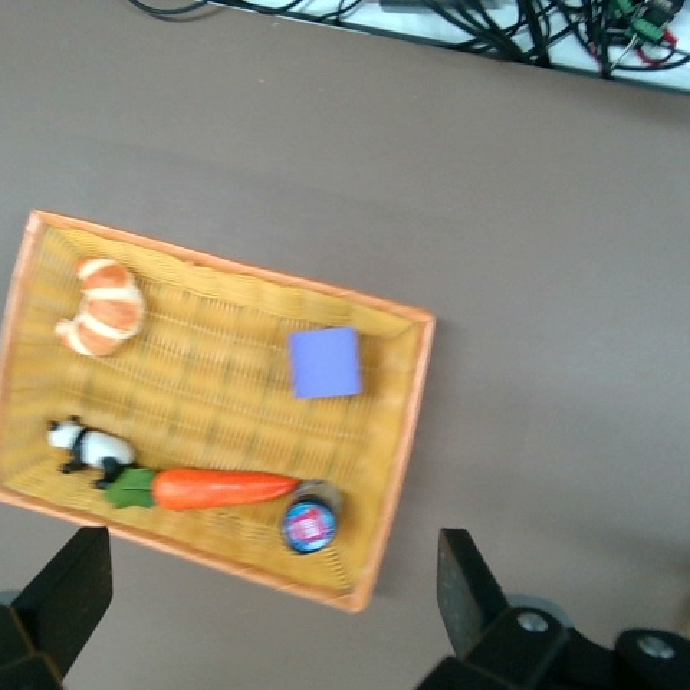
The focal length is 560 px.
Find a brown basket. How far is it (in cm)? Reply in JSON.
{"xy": [194, 391], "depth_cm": 58.0}
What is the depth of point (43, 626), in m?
0.12
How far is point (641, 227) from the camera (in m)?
0.54
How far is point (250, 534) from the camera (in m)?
0.56
